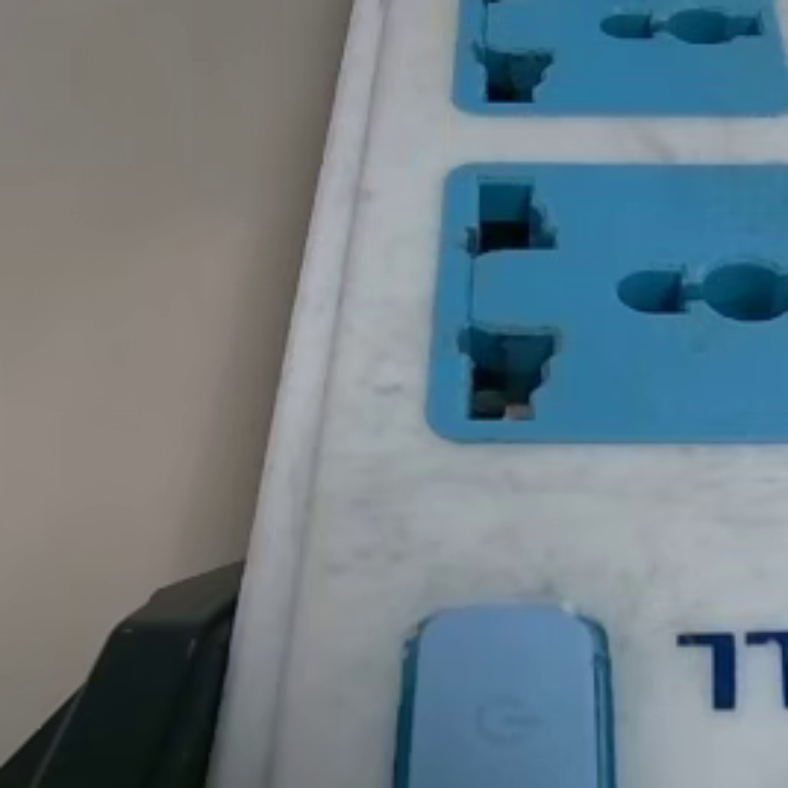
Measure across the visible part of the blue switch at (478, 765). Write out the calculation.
True span ≈ 1.2 cm
Endpoints: (398, 765), (610, 765)
Span in the image = 610 − 398 = 212 px
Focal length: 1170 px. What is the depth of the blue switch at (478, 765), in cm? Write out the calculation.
Depth = focal length × true span ÷ span in the image = 1170 × 1.2 ÷ 212 = 6.6 cm
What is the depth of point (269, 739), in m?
0.068
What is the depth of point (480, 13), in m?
0.111
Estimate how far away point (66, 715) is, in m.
0.069
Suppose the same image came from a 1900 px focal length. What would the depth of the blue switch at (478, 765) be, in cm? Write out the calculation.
Depth = focal length × true span ÷ span in the image = 1900 × 1.2 ÷ 212 = 10.8 cm
